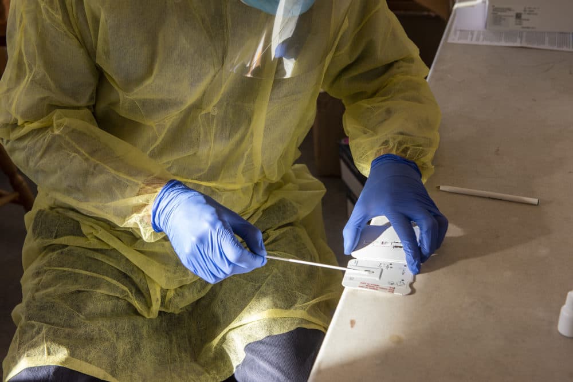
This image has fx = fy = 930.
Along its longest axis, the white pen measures 0.14m.
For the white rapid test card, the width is 0.08m.
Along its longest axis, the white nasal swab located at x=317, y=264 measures 0.15m.
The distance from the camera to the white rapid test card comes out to 1.21m.
